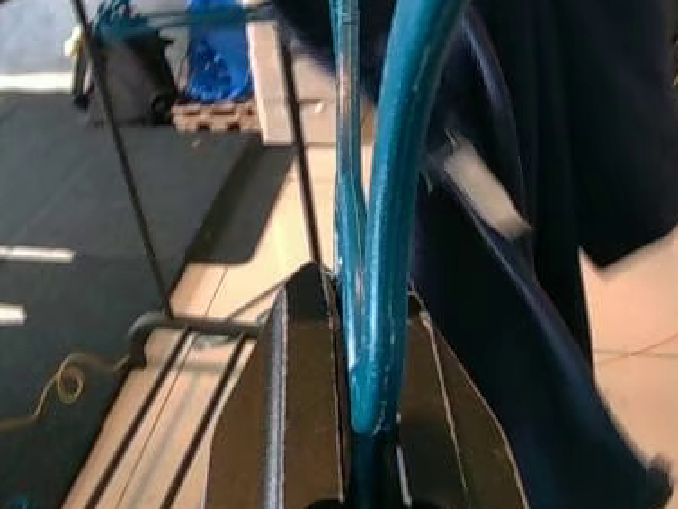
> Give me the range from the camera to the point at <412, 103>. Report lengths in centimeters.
Approximately 6.4 cm.
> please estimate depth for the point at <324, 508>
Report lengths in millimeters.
Looks like 67 mm.
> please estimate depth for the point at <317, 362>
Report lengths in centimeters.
About 7.7 cm from the camera.
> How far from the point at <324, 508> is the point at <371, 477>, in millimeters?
Estimated: 6 mm.
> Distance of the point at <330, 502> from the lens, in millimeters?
It's roughly 67 mm from the lens.
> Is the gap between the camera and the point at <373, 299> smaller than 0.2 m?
yep
